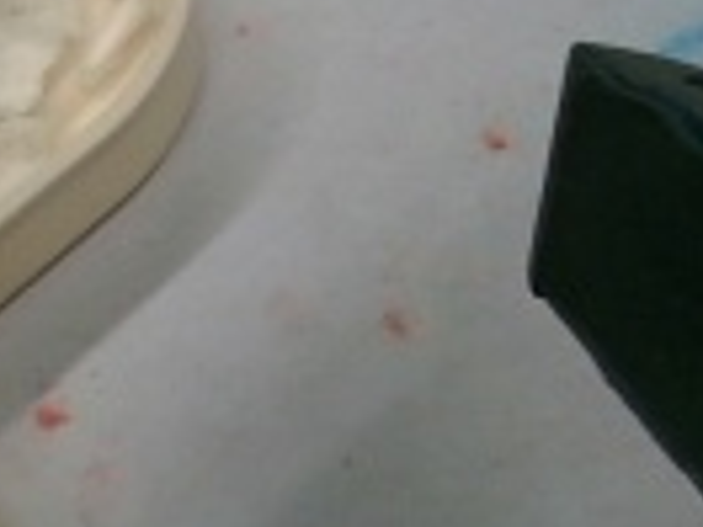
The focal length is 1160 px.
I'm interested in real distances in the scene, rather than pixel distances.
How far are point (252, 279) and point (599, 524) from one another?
5.0cm

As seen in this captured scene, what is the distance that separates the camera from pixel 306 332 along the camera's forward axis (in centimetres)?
15.1

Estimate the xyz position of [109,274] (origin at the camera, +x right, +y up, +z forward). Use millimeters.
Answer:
(-33, -2, 158)

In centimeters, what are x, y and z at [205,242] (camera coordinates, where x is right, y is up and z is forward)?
(-2.0, 0.3, 15.8)

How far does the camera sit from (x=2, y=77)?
158mm

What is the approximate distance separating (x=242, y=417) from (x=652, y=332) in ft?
0.20

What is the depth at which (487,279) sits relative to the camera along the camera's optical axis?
0.15 m

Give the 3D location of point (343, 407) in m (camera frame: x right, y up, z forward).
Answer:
(-0.002, -0.017, 0.146)

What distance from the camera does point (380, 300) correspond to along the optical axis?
0.15m

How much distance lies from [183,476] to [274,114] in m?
0.05

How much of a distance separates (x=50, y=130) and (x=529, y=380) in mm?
73

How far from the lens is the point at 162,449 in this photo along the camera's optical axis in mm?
145

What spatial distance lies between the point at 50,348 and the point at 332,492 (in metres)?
0.04

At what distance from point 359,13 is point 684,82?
8.0 centimetres

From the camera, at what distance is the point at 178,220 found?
16.1cm

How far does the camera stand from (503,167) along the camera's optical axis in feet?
0.52

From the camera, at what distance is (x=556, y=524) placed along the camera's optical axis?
138mm

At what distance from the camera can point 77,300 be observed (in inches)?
6.14
